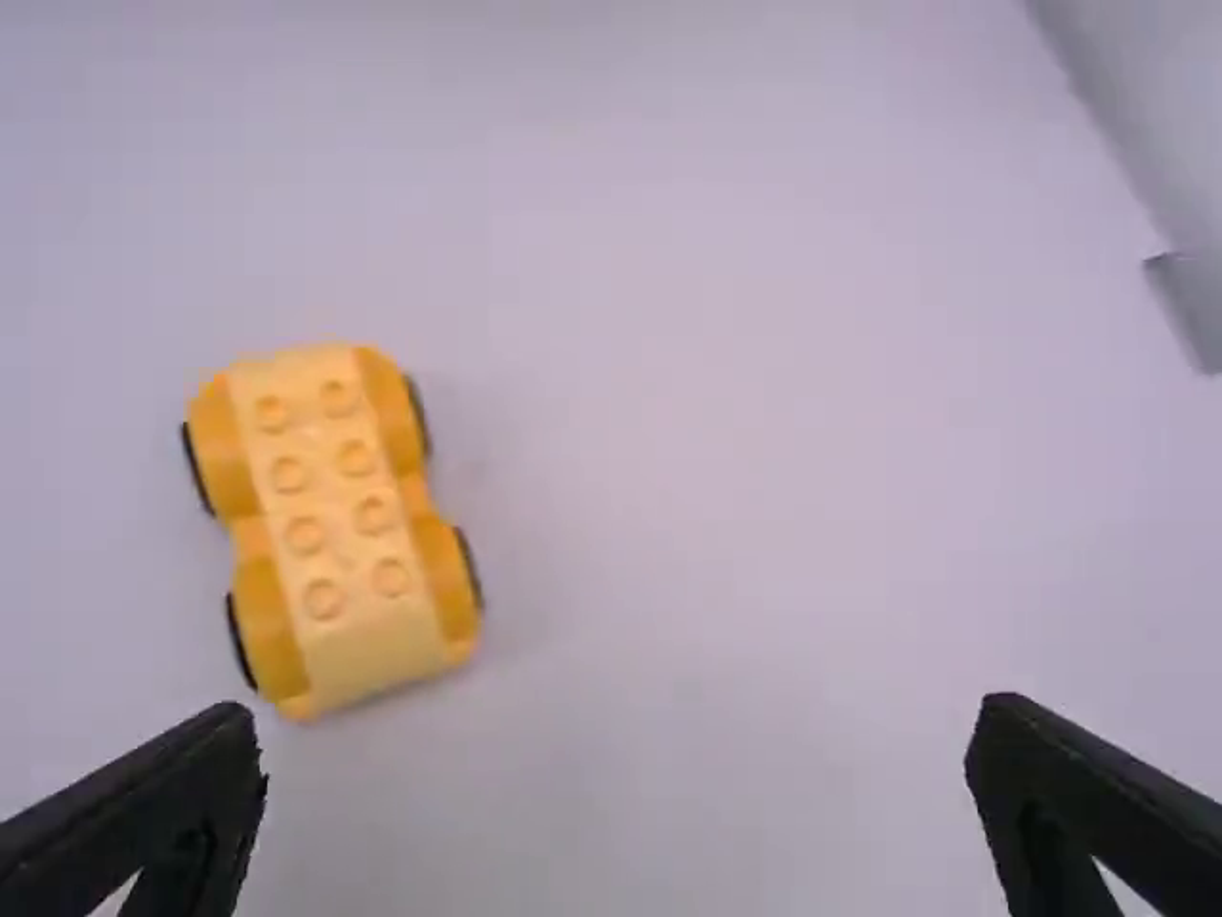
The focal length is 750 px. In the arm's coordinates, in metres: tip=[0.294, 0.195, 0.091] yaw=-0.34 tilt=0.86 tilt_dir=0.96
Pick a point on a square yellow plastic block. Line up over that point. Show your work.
Square yellow plastic block: pixel (354, 600)
Going straight down, the gripper lands at: (483, 751)
Offset right in the picture ≈ -0.037 m
Offset up in the picture ≈ 0.033 m
Picture right, in the arm's axes = (cos(yaw), sin(yaw)) = (cos(-0.34), sin(-0.34)) = (0.943, -0.333)
Picture up, in the arm's axes = (-sin(yaw), cos(yaw)) = (0.333, 0.943)
Move = offset right · picture right + offset up · picture up = -0.037 · (0.943, -0.333) + 0.033 · (0.333, 0.943) = (-0.024, 0.043) m
Goal = tip + move = (0.294, 0.195) + (-0.024, 0.043) = (0.270, 0.238) m
Distance to move = √((-0.024)² + 0.043²) = 0.049 m
Lined up to begin with (within 0.02 m)? 0.049 ≥ 0.02, so no
